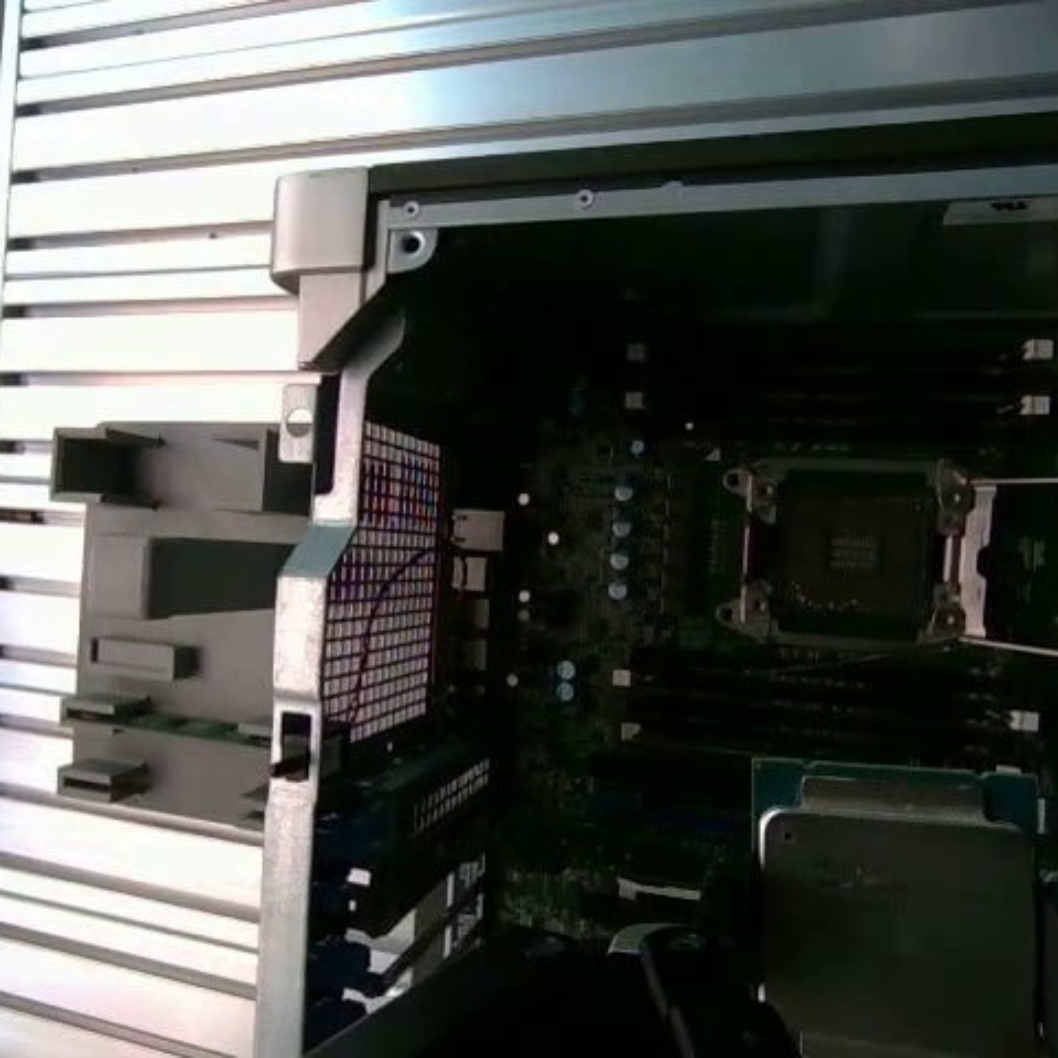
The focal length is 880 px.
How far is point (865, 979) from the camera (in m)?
0.14
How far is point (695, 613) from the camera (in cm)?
34.0
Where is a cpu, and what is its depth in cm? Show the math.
Position in the image: (895, 904)
Opposite edges: (761, 916), (1034, 916)
Span in pixels = 1034 - 761 = 273 px
Physical span ≈ 4.1 cm
Distance = focal length · physical span / span in pixels = 880 · 4.1 / 273 = 13.2 cm
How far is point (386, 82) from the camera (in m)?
0.37
